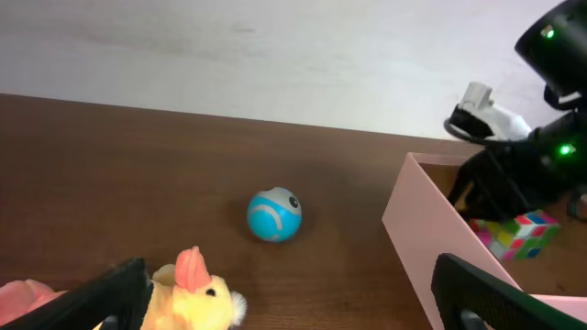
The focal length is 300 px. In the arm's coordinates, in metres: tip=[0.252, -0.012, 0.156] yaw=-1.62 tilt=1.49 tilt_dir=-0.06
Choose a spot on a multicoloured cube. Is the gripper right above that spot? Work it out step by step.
Multicoloured cube: at (525, 233)
Where the gripper would land: below the image
Offset right in the image ≈ 0.284 m
Offset up in the image ≈ 0.187 m
Image right, in the arm's axes = (cos(yaw), sin(yaw)) = (cos(-1.62), sin(-1.62)) = (-0.049, -0.999)
Image up, in the arm's axes = (-sin(yaw), cos(yaw)) = (0.999, -0.049)
Move = offset right × image right + offset up × image up = 0.284 × (-0.049, -0.999) + 0.187 × (0.999, -0.049) = (0.173, -0.293) m
Target = tip + move = (0.252, -0.012) + (0.173, -0.293) = (0.425, -0.305) m
Distance to move = √(0.173² + (-0.293)²) = 0.340 m
Lined up (within 0.02 m)? 0.340 ≥ 0.02, so no
